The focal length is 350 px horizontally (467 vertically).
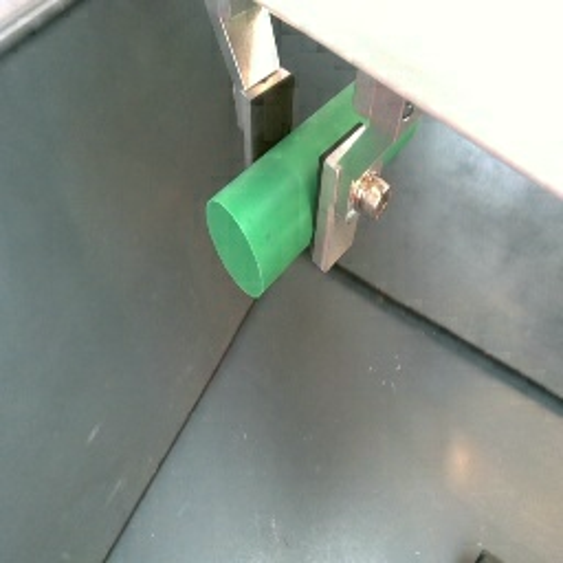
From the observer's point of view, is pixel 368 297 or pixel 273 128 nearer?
pixel 273 128

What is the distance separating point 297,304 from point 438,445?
14.3cm

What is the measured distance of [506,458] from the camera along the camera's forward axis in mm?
260

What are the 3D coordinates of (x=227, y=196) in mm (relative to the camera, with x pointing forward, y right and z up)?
(127, -17, 24)

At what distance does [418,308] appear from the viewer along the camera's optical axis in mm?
301

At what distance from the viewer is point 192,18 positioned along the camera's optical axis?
27.3cm

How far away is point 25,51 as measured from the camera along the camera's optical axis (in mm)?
208

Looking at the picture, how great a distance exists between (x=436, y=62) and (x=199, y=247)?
231mm

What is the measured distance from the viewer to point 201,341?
10.94 inches

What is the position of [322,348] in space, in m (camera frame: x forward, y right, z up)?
(0.300, 0.041, -0.042)

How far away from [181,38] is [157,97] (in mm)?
44

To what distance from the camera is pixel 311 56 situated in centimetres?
31.2

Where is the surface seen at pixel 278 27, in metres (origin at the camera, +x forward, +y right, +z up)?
(0.322, 0.003, 0.181)

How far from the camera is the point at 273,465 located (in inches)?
10.29

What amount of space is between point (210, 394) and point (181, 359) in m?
0.036

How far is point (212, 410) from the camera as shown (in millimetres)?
279

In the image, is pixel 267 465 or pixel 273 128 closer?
pixel 273 128

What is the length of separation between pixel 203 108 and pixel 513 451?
31.7 cm

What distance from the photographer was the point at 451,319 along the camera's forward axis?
29.2 centimetres

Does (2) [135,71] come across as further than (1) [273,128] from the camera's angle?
Yes

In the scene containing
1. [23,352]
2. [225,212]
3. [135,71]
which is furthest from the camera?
[135,71]

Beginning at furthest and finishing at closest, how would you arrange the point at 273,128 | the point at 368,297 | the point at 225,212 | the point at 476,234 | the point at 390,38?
the point at 368,297 → the point at 476,234 → the point at 273,128 → the point at 225,212 → the point at 390,38

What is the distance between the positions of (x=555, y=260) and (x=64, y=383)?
0.356m
